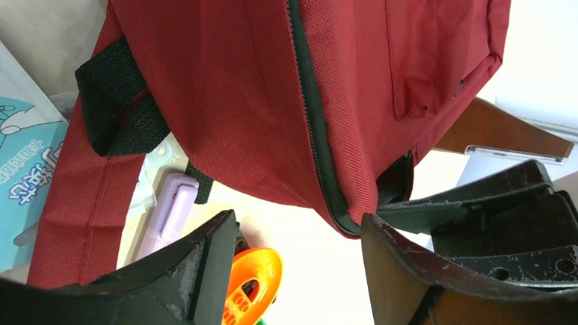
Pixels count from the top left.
the black zipper track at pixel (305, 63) forward separation from the fingertips along the gripper's pointing direction (cm):
1.6
fingers to the book forward along the gripper's axis (cm):
3.1
the book left-right relation to gripper:
left
end effector lateral offset to the black zipper track (cm; use signs: + is right):
0.3
